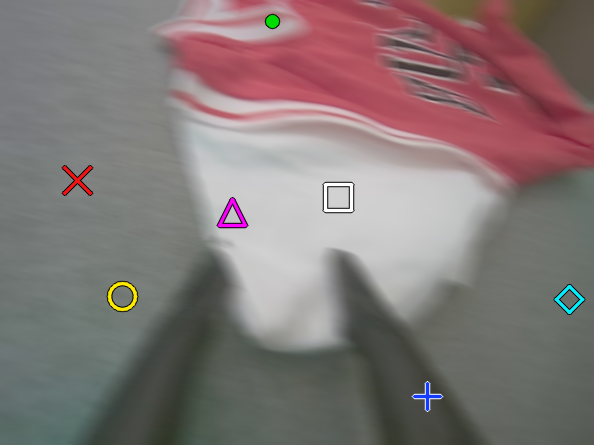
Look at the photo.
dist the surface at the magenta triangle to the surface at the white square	0.043 m
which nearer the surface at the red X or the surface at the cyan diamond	The surface at the red X
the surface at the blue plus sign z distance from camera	0.059 m
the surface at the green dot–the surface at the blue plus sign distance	0.184 m
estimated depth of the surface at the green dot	0.166 m
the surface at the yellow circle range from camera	0.081 m
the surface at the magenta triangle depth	0.106 m
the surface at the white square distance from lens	0.123 m
